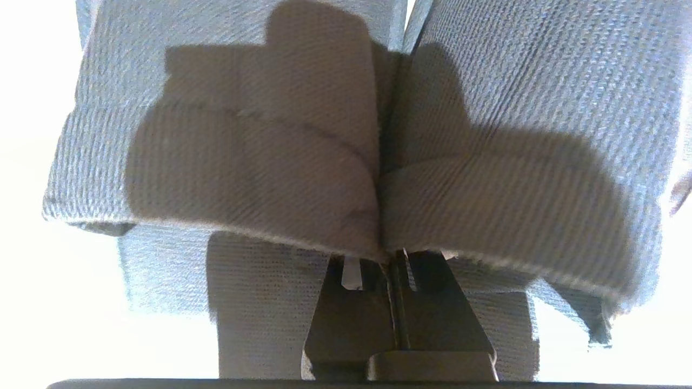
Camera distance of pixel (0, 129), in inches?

Somewhere near 5.0 in.

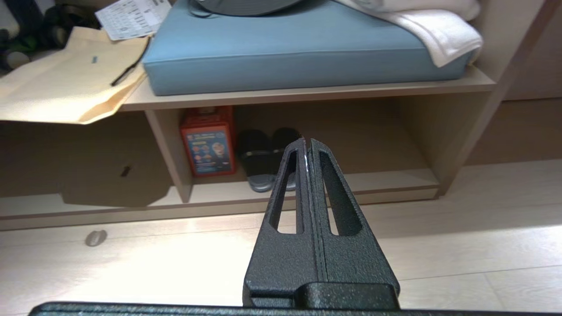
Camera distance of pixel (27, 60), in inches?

Somewhere near 27.8 in.

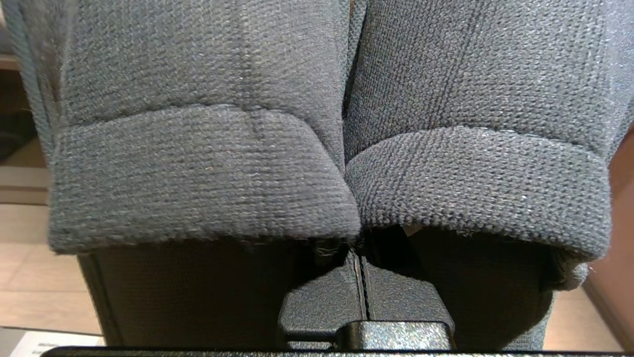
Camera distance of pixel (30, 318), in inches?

Somewhere near 26.7 in.

